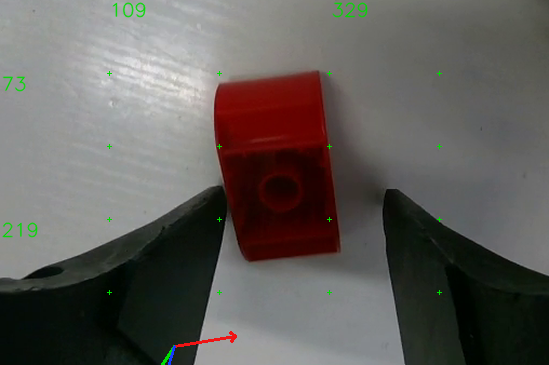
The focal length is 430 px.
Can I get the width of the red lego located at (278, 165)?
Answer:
About 0.032 metres, judging by the image.
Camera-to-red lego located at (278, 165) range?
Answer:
0.124 metres.
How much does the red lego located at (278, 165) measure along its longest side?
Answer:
It's about 0.058 metres long.
